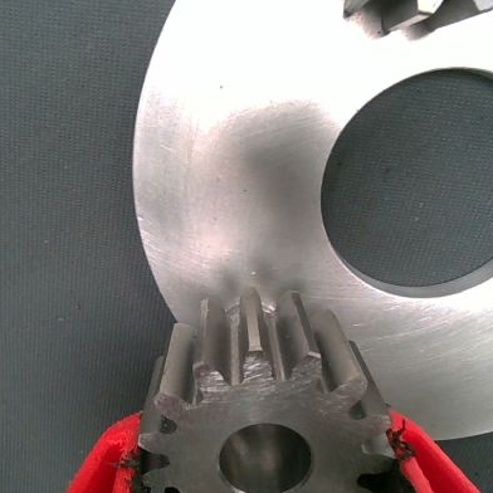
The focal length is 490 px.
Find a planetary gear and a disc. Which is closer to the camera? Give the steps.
Planetary gear: at (262, 435), depth ≈ 8.5 cm
Disc: at (235, 186), depth ≈ 10.8 cm
Comparison: 8.5 < 10.8
Closer: planetary gear
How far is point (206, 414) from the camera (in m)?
0.075
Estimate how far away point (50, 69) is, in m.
0.110
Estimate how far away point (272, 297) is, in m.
0.117
